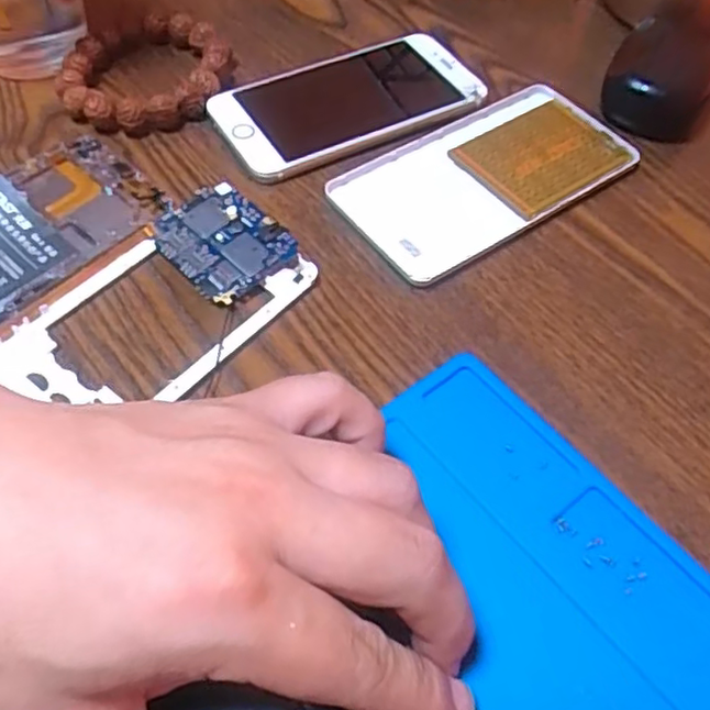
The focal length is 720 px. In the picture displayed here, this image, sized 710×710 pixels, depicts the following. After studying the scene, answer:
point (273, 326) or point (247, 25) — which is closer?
point (273, 326)

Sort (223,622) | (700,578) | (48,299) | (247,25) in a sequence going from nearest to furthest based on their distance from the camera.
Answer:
(223,622) < (700,578) < (48,299) < (247,25)

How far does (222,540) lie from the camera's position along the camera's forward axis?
162 millimetres

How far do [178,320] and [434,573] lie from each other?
15.6 centimetres

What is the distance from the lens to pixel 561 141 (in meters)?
0.356

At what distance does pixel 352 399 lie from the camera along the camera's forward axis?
0.221 metres

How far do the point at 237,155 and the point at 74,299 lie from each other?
0.107m

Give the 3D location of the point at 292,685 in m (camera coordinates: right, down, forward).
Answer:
(-0.014, 0.076, 0.164)

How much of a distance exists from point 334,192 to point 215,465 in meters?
0.182

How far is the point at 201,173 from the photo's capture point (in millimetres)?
337

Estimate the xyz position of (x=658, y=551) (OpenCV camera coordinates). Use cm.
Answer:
(10.2, 6.6, 24.1)

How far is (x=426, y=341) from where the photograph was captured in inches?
11.34

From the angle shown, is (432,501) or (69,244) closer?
(432,501)

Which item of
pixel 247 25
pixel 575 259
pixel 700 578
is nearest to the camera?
pixel 700 578

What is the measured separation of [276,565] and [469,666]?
0.282ft

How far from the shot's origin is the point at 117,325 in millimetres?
285

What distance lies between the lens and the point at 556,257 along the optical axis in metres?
0.316

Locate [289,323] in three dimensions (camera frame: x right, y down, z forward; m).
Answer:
(-0.026, -0.013, 0.289)

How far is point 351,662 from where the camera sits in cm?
17.0

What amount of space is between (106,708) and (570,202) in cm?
27.7

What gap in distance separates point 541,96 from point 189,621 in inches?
12.69

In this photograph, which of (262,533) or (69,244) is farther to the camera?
(69,244)

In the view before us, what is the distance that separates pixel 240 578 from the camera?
0.517 ft
